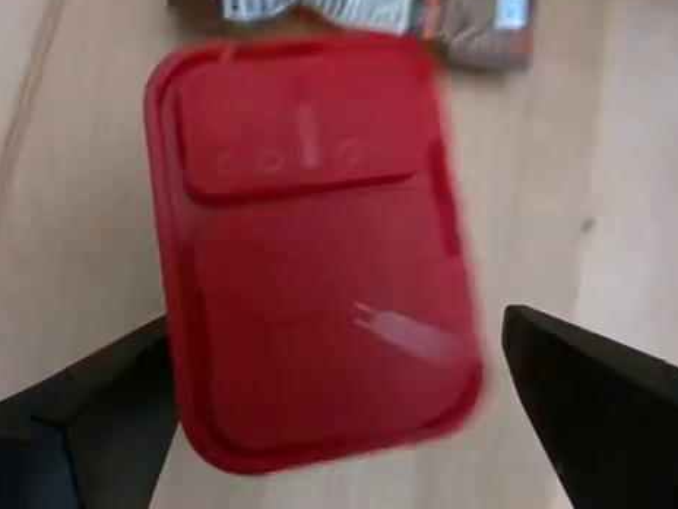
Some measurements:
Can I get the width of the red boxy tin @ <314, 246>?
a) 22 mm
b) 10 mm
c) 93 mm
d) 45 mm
d)
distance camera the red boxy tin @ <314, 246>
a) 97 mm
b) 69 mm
b)
